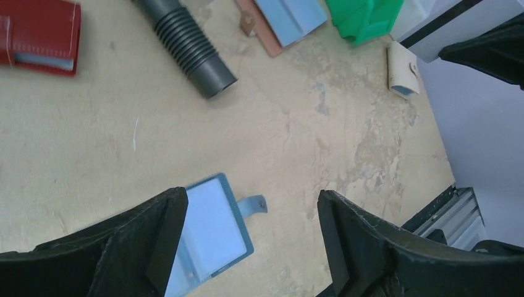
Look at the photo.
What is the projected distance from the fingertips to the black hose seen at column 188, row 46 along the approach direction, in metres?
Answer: Approximately 0.195 m
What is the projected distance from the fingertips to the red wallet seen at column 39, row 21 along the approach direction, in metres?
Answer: Approximately 0.151 m
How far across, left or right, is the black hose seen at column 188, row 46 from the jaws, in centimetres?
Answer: Left: 7.7 cm
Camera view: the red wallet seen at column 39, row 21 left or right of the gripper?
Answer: Left
